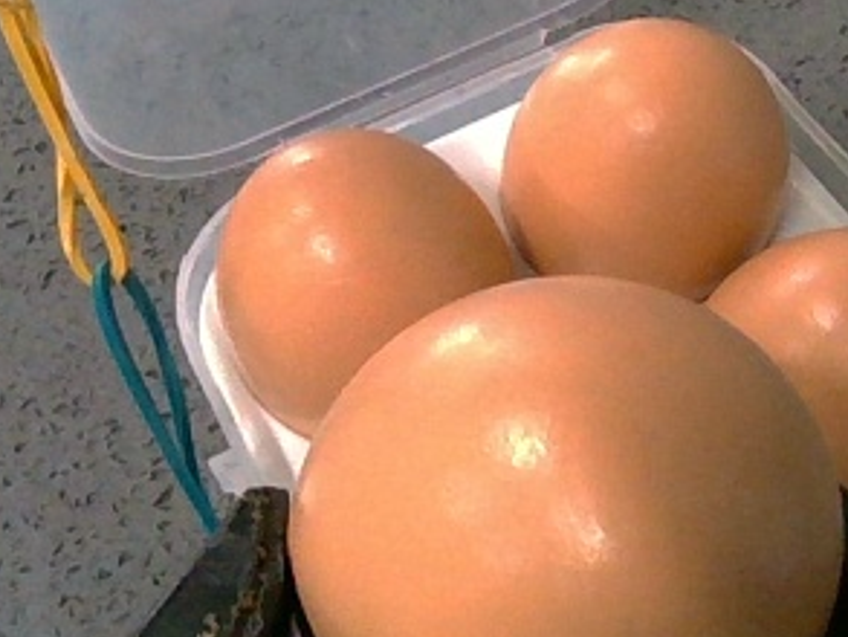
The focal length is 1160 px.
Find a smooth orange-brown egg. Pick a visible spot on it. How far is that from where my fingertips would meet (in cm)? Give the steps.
Where the fingertips would meet: at (512, 522), depth ≈ 10.0 cm
Smooth orange-brown egg: at (646, 140), depth ≈ 15.8 cm
Forward = object depth - fingertip depth = 15.8 - 10.0 = 5.8 cm
Right of the fingertips ≈ 2.3 cm
Down from the fingertips ≈ -3.9 cm
Total distance = √(forward² + right² + down²) = √(5.8² + 2.3² + (-3.9)²) = 7.4 cm
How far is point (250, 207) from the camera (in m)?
0.150
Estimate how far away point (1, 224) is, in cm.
22.1
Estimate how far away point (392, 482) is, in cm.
8.2
